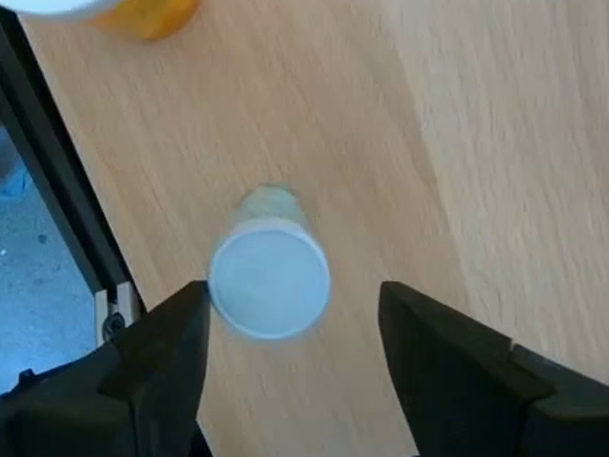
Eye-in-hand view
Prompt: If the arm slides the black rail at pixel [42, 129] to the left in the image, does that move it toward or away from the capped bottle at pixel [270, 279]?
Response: away from

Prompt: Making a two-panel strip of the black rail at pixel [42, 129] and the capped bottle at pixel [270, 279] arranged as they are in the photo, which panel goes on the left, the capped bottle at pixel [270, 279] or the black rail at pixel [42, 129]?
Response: the black rail

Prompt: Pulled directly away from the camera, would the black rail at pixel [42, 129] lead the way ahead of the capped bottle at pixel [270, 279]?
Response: yes

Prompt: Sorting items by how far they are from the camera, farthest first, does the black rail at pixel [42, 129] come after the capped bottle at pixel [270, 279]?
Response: no

